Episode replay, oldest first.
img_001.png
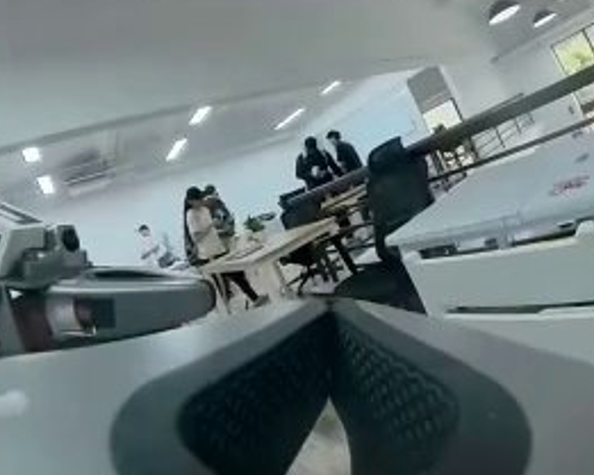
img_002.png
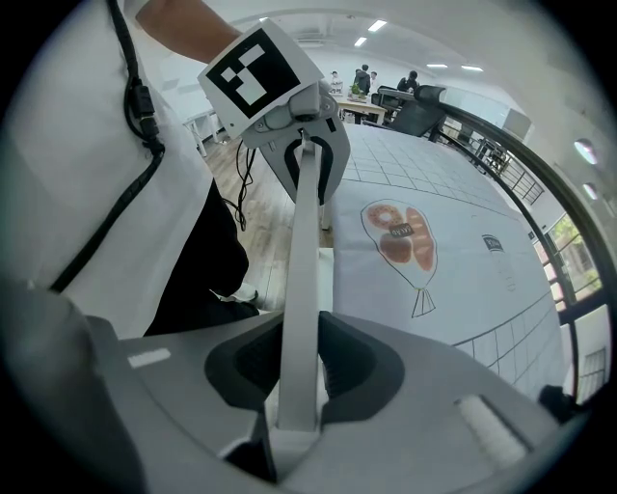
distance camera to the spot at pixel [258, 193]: 5ft
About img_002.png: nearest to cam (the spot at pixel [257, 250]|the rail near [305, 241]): the rail near [305, 241]
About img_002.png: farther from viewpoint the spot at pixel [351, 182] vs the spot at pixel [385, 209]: the spot at pixel [351, 182]
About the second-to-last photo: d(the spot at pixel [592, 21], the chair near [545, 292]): 24ft
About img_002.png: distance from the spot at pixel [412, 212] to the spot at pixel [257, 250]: 3ft
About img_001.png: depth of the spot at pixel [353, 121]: 18ft
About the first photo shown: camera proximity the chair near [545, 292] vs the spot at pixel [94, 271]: the spot at pixel [94, 271]
